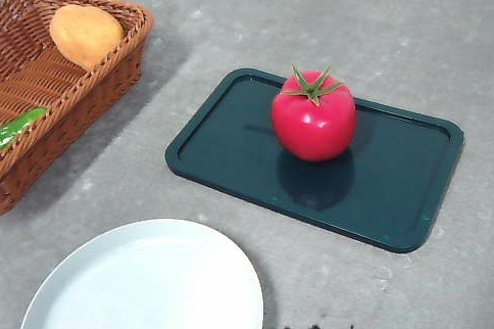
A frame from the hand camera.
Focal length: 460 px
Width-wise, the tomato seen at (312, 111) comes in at 75 mm.
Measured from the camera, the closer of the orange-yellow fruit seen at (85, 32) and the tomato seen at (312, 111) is the tomato.
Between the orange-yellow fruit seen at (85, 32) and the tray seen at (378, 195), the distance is 347 mm.
